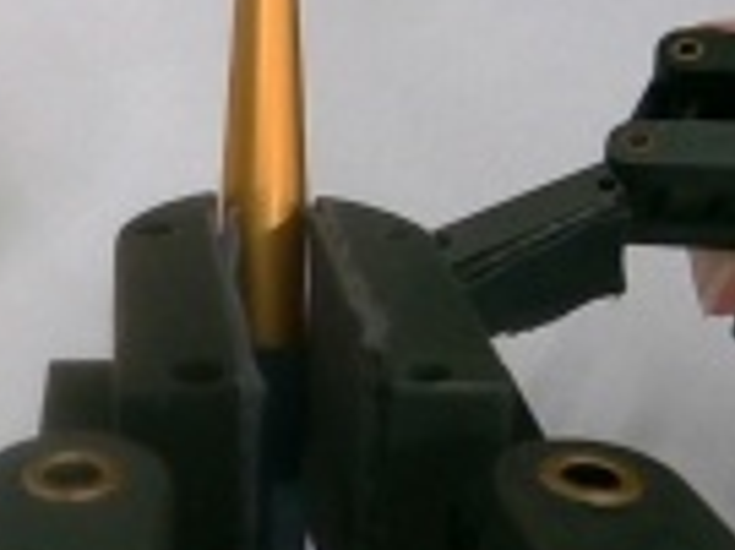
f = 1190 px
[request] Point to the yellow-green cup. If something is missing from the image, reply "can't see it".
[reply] can't see it
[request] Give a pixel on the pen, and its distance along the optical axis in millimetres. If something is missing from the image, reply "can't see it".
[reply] (264, 89), 134 millimetres
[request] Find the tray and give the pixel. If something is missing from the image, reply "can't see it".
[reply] can't see it
